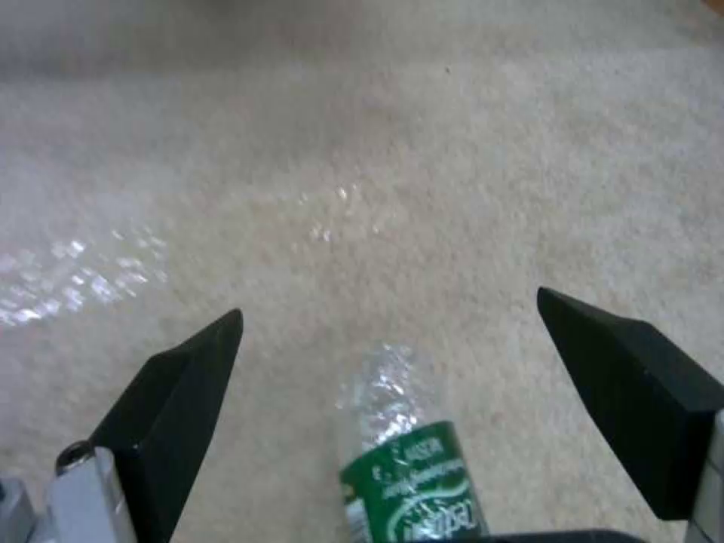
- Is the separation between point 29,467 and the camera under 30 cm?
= Yes
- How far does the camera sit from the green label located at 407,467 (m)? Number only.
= 0.152
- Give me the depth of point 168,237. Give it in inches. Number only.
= 9.8
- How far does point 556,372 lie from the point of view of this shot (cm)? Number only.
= 26.4
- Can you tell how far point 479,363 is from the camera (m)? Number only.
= 0.253
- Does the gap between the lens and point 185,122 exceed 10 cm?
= Yes
